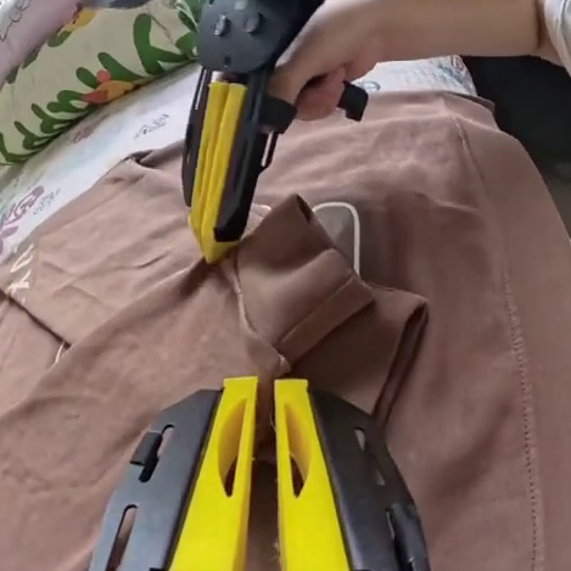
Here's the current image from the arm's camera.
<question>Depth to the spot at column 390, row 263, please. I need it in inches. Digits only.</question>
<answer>10.5</answer>
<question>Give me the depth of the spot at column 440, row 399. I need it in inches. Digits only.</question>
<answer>7.7</answer>
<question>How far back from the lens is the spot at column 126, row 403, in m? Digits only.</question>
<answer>0.268</answer>
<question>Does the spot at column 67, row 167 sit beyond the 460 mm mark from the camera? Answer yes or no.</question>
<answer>Yes.</answer>
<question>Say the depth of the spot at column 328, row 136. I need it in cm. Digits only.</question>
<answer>39.6</answer>
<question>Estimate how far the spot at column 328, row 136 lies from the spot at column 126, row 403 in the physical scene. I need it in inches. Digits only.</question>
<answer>14.2</answer>
